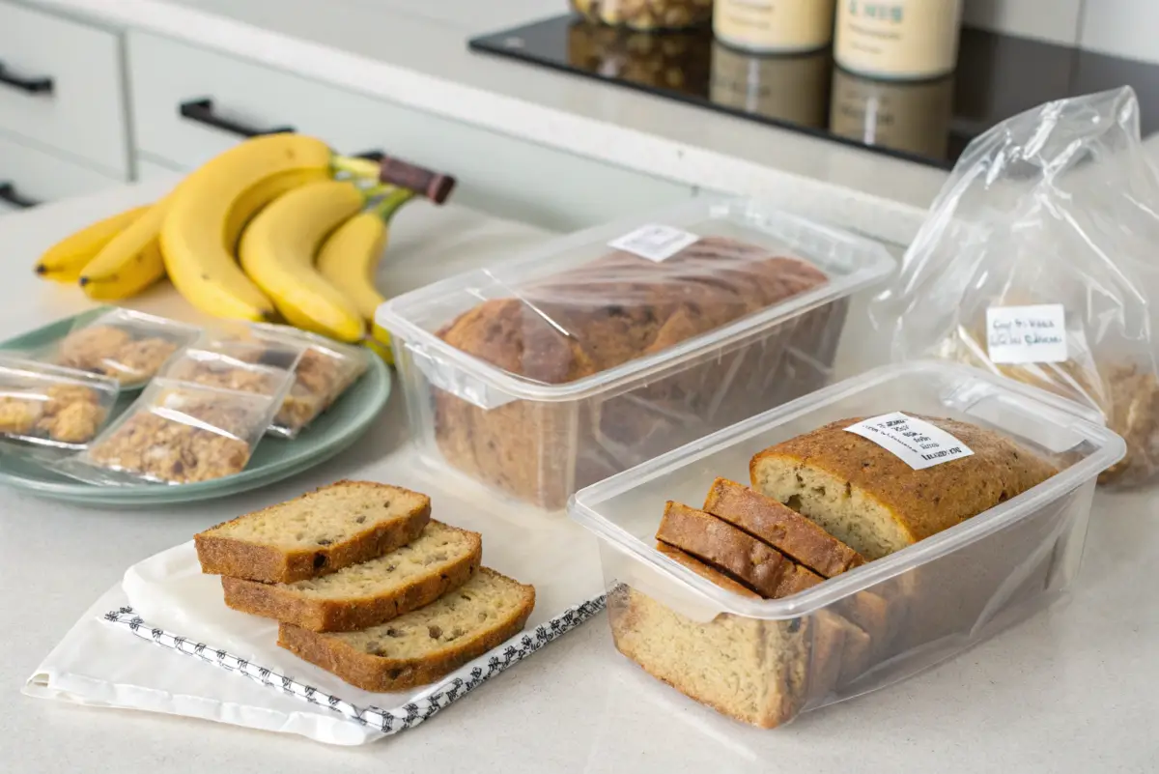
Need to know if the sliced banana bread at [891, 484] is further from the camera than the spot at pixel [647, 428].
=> no
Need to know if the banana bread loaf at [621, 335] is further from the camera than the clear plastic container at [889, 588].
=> yes
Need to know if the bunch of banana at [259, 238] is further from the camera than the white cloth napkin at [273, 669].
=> yes
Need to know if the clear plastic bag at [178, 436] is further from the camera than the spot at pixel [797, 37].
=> no
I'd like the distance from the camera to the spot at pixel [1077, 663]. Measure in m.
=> ~0.828 m
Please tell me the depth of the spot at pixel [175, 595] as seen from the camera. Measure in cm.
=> ~83.6 cm
